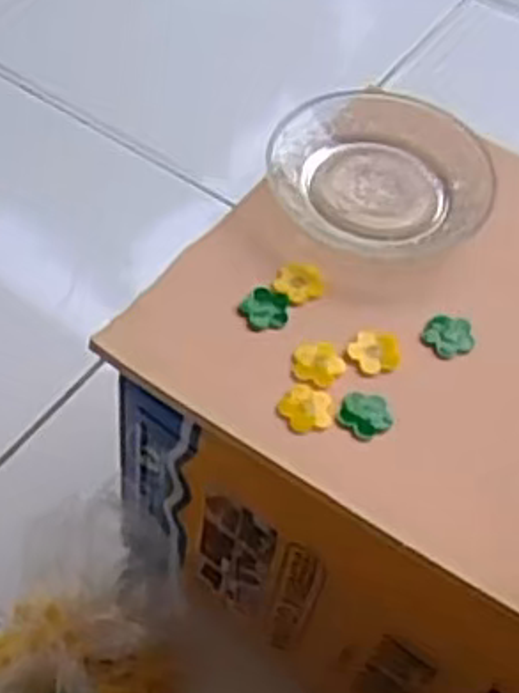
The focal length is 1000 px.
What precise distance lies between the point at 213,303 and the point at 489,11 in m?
0.635

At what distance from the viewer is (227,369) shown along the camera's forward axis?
0.451 m

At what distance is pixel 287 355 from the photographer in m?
0.458

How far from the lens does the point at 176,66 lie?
1.582 m

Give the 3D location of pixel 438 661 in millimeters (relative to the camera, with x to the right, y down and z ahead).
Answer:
(81, 145, 464)

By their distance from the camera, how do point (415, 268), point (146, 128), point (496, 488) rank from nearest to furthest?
point (496, 488) < point (415, 268) < point (146, 128)

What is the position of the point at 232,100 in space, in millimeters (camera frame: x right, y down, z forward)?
(-48, -418, 1711)

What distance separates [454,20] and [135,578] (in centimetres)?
64.5

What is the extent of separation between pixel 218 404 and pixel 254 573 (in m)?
0.133

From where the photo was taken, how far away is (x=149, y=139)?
176.7 centimetres

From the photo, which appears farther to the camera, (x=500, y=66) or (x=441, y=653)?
(x=500, y=66)

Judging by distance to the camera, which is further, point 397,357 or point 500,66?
point 500,66

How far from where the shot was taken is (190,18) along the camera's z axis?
145.9 centimetres

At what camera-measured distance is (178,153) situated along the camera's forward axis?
180.7 cm

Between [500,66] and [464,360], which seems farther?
[500,66]

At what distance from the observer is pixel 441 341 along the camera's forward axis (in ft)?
1.538

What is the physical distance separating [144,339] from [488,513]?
168 millimetres

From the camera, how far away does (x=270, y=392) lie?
44.7cm

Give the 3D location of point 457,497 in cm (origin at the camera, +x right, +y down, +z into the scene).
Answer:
(8.2, 6.4, 42.7)

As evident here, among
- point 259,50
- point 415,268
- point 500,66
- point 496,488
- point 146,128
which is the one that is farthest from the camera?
point 146,128

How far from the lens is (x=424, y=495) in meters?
0.426

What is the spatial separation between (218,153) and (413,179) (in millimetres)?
1378

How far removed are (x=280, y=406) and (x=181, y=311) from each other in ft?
0.230
